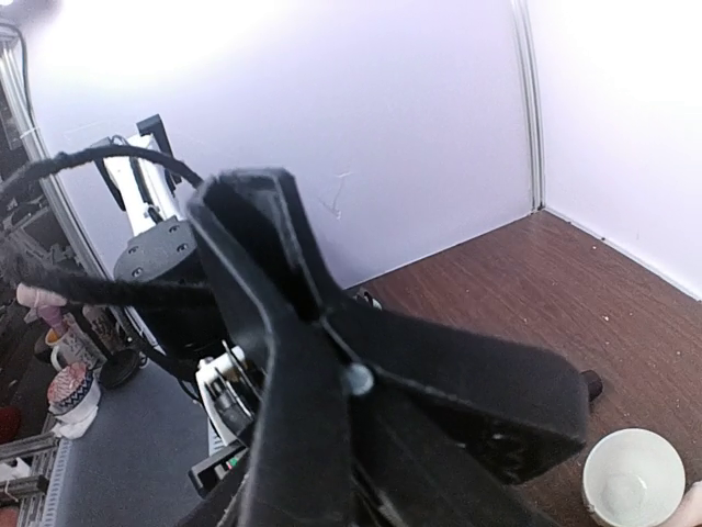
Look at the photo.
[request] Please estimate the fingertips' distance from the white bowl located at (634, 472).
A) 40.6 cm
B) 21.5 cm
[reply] A) 40.6 cm
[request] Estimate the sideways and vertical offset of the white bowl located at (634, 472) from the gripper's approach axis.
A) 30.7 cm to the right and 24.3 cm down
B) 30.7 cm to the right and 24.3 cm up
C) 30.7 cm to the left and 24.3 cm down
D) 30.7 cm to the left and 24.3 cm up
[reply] A) 30.7 cm to the right and 24.3 cm down
